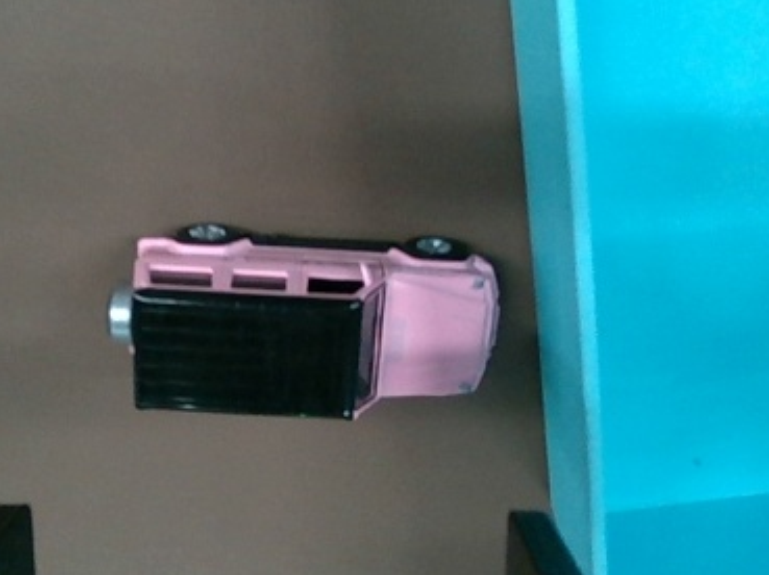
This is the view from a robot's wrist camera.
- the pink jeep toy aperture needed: 6.0 cm
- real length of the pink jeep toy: 12.8 cm
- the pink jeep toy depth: 25.0 cm
